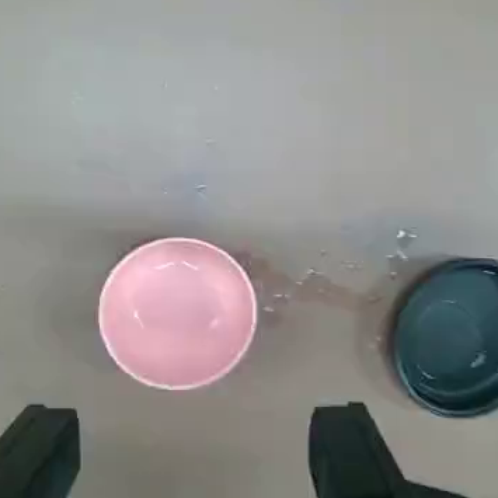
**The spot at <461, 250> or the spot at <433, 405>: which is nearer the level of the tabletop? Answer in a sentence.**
The spot at <461, 250> is lower.

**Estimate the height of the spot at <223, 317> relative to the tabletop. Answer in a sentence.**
Its height is 0.022 m.

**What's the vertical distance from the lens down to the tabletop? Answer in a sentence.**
The camera is at 0.505 m.

